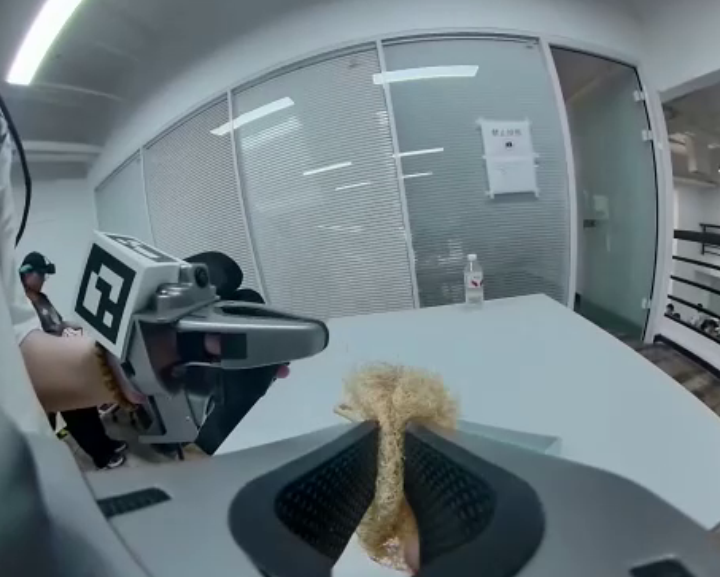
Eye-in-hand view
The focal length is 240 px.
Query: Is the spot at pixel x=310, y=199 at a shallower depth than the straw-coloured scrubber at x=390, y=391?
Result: nope
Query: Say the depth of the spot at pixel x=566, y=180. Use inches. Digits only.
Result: 42.8
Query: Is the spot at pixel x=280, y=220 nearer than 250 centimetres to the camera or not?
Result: yep
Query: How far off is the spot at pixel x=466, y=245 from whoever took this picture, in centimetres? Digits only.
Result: 133.0
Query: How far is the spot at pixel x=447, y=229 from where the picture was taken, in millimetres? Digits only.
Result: 1334
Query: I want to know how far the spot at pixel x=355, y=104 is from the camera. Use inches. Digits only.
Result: 49.7
